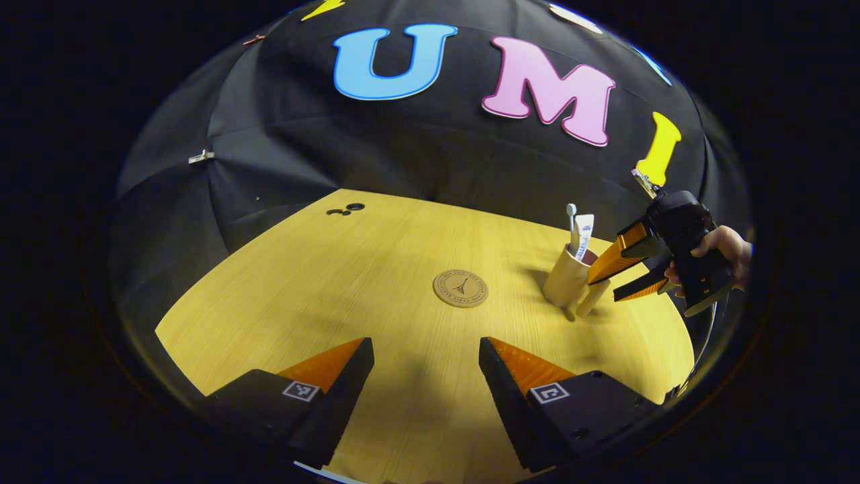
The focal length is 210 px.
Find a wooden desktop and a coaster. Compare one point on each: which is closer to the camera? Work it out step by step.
Wooden desktop: at (322, 281), depth ~ 29.2 cm
Coaster: at (459, 288), depth ~ 32.7 cm
Depths: 29.2 < 32.7
Answer: wooden desktop
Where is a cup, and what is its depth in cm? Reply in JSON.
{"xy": [566, 277], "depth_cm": 29.0}
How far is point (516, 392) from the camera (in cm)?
7.4
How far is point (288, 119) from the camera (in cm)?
41.1
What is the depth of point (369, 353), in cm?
13.5
